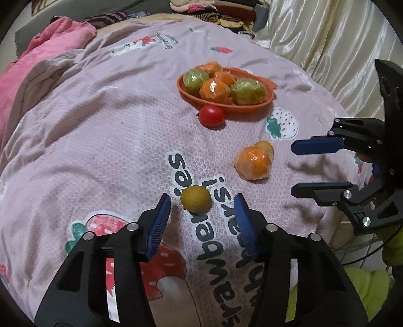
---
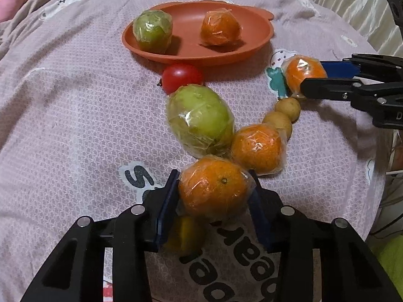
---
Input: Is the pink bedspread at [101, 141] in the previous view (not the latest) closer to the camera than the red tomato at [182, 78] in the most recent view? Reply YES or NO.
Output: NO
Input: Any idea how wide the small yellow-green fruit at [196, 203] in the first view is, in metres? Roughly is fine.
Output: 0.03
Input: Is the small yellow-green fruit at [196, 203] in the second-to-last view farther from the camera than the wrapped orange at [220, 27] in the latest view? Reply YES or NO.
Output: NO
